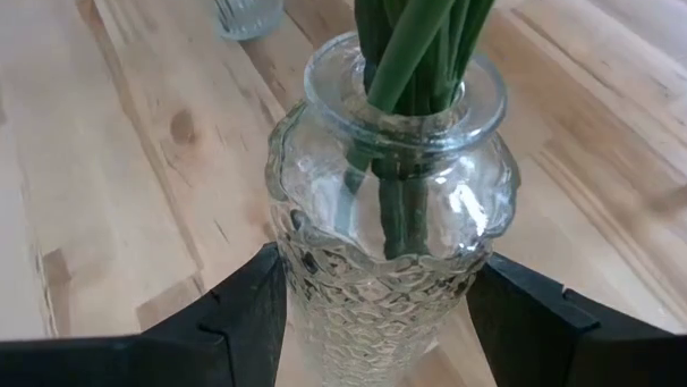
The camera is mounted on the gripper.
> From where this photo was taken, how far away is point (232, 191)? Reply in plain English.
Point (232, 191) appears at a camera distance of 0.230 m.
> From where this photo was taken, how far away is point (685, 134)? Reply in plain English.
Point (685, 134) appears at a camera distance of 0.206 m.
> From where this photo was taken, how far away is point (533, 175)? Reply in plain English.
Point (533, 175) appears at a camera distance of 0.208 m.
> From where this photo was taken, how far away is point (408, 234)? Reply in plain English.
Point (408, 234) appears at a camera distance of 0.076 m.
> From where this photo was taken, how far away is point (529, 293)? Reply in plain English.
Point (529, 293) appears at a camera distance of 0.072 m.
